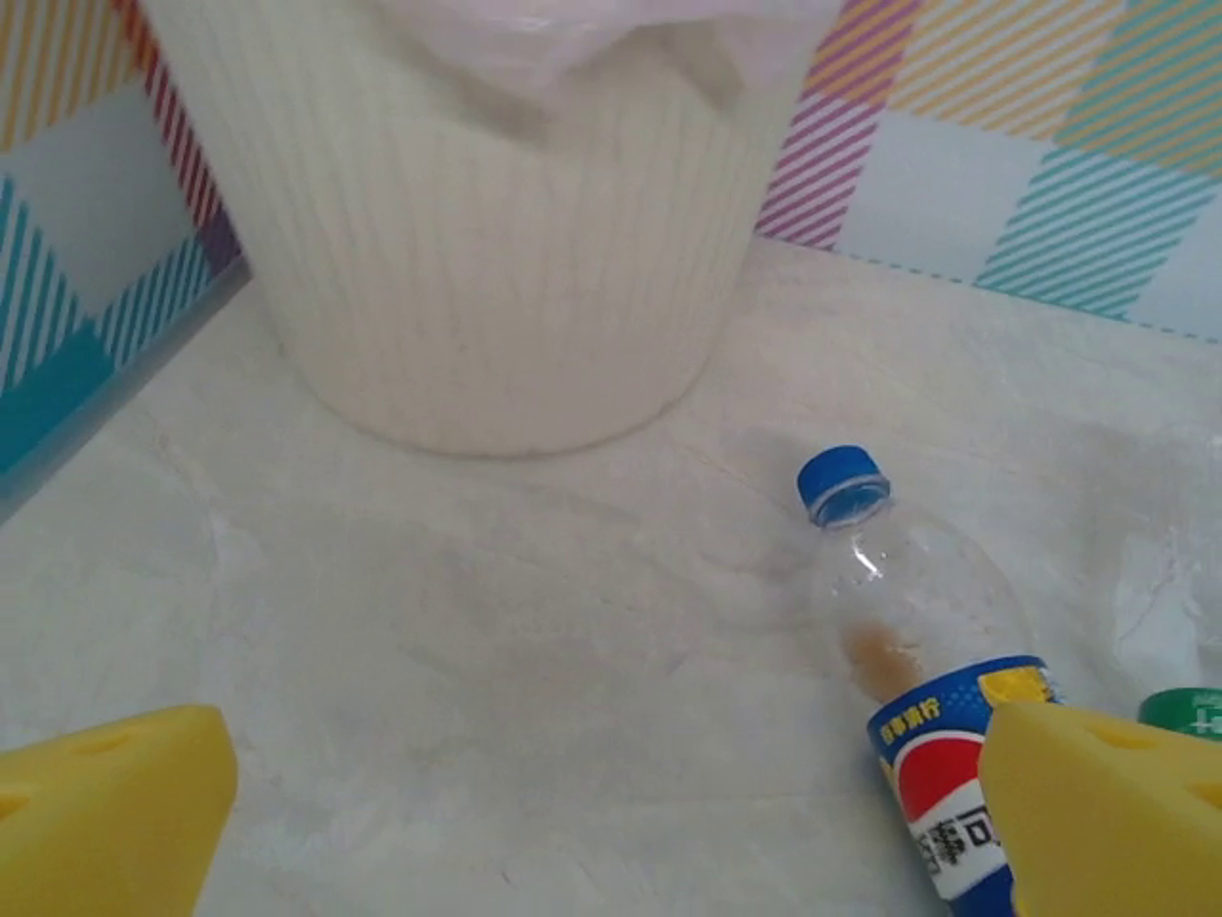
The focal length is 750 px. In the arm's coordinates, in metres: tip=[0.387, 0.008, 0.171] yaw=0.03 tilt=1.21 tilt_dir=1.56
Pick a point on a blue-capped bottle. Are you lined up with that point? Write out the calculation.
Blue-capped bottle: pixel (913, 640)
Going straight down, the gripper lands: below the image
Error right in the image ≈ 0.120 m
Error up in the image ≈ 0.091 m
Image right, in the arm's axes = (cos(yaw), sin(yaw)) = (cos(0.03), sin(0.03)) = (1.000, 0.030)
Image up, in the arm's axes = (-sin(yaw), cos(yaw)) = (-0.030, 1.000)
Move = error right · image right + error up · image up = 0.120 · (1.000, 0.030) + 0.091 · (-0.030, 1.000) = (0.117, 0.095) m
New position = tip + move = (0.387, 0.008) + (0.117, 0.095) = (0.504, 0.103) m
Length of the move = √(0.117² + 0.095²) = 0.151 m
Lined up (within 0.02 m)? 0.151 ≥ 0.02, so no
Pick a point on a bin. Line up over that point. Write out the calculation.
Bin: pixel (497, 249)
Going straight down, the gripper lands: below the image
Error right in the image ≈ -0.028 m
Error up in the image ≈ 0.169 m
Image right, in the arm's axes = (cos(yaw), sin(yaw)) = (cos(0.03), sin(0.03)) = (1.000, 0.030)
Image up, in the arm's axes = (-sin(yaw), cos(yaw)) = (-0.030, 1.000)
Move = error right · image right + error up · image up = -0.028 · (1.000, 0.030) + 0.169 · (-0.030, 1.000) = (-0.033, 0.168) m
New position = tip + move = (0.387, 0.008) + (-0.033, 0.168) = (0.354, 0.176) m
Length of the move = √((-0.033)² + 0.168²) = 0.171 m
Lined up before the move (within 0.02 m)? 0.171 ≥ 0.02, so no
